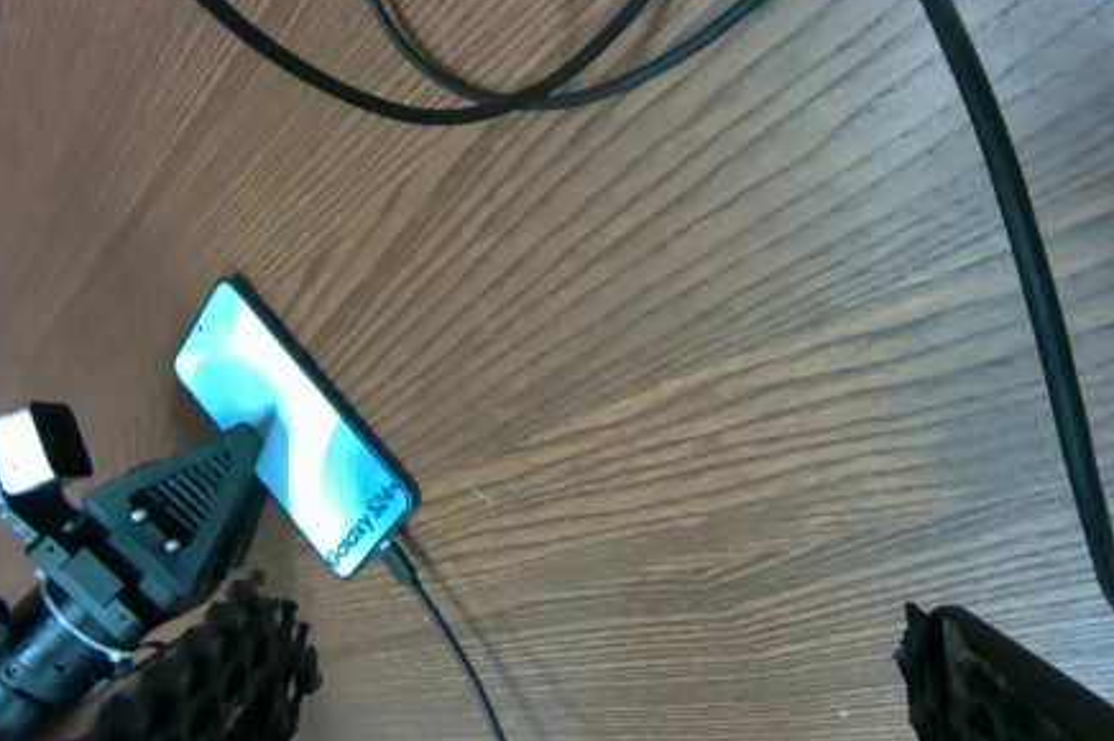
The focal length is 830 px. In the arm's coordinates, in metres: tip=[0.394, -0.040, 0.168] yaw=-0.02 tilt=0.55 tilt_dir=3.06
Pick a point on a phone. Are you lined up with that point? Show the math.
Phone: pixel (333, 476)
Spot straight below the gripper: (953, 258)
Gap right in the image ≈ -0.286 m
Gap up in the image ≈ -0.165 m
Image right, in the arm's axes = (cos(yaw), sin(yaw)) = (cos(-0.02), sin(-0.02)) = (1.000, -0.020)
Image up, in the arm's axes = (-sin(yaw), cos(yaw)) = (0.020, 1.000)
Move = gap right × image right + gap up × image up = -0.286 × (1.000, -0.020) + (-0.165) × (0.020, 1.000) = (-0.289, -0.159) m
Target = tip + move = (0.394, -0.040) + (-0.289, -0.159) = (0.105, -0.199) m
Length of the move = √((-0.289)² + (-0.159)²) = 0.330 m
Lined up (within 0.02 m)? 0.330 ≥ 0.02, so no
